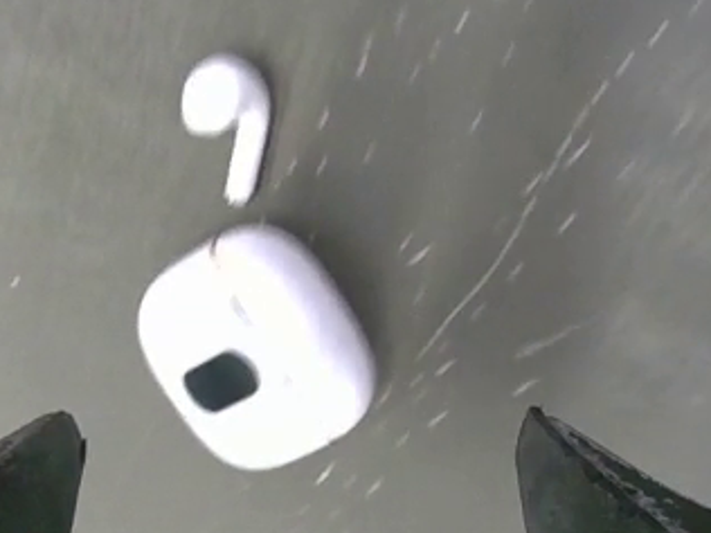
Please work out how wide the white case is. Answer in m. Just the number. 0.047
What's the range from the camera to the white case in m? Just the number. 0.191
